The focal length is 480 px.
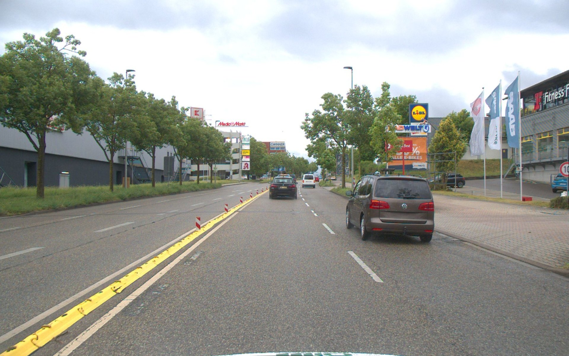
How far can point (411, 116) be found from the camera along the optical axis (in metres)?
72.6

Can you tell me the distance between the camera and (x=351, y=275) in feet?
24.3

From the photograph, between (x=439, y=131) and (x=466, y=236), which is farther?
(x=439, y=131)

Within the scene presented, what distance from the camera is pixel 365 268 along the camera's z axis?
7910 millimetres

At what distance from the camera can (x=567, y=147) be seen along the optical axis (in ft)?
146

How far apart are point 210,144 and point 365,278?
192ft

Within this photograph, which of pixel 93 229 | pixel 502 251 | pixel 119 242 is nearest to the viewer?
pixel 502 251

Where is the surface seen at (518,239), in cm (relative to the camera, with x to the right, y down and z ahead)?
(549, 148, 1148)

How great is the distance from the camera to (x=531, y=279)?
7.30 meters

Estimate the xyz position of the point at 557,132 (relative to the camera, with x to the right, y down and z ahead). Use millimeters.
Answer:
(27456, -4161, 48902)

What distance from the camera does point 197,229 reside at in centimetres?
1238

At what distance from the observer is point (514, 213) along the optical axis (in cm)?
1721

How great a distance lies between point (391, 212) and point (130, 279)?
616 centimetres

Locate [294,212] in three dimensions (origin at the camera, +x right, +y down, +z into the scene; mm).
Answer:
(204, 1465, 19783)

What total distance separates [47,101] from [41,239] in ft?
46.7

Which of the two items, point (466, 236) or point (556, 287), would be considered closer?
point (556, 287)

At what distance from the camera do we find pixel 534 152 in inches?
1991

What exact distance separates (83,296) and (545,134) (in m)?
54.7

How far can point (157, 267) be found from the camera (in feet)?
26.0

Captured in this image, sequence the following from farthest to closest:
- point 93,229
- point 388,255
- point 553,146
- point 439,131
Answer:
point 553,146
point 439,131
point 93,229
point 388,255

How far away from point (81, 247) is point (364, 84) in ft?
91.5

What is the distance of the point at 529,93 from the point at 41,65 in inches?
1992

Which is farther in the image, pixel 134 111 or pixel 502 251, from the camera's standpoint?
pixel 134 111
